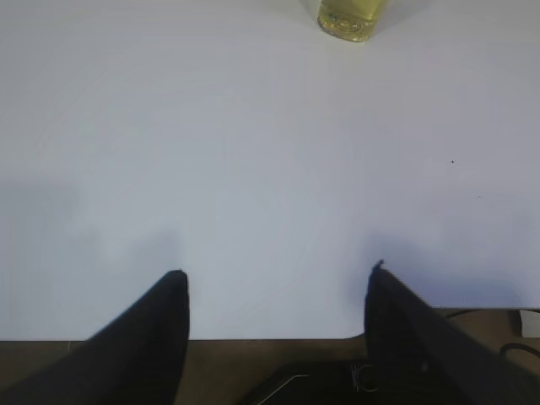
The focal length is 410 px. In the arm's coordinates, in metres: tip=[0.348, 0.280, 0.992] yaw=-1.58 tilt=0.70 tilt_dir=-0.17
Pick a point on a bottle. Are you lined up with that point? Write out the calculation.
Bottle: pixel (349, 20)
Where the gripper would land if lowered vertically: (234, 316)
Error right in the image ≈ 0.103 m
Error up in the image ≈ 0.286 m
Image right, in the arm's axes = (cos(yaw), sin(yaw)) = (cos(-1.58), sin(-1.58)) = (-0.009, -1.000)
Image up, in the arm's axes = (-sin(yaw), cos(yaw)) = (1.000, -0.009)
Move = error right × image right + error up × image up = 0.103 × (-0.009, -1.000) + 0.286 × (1.000, -0.009) = (0.285, -0.106) m
Goal = tip + move = (0.348, 0.280) + (0.285, -0.106) = (0.633, 0.174) m
Distance to move = √(0.285² + (-0.106)²) = 0.304 m
Lined up (within 0.02 m)? 0.304 ≥ 0.02, so no
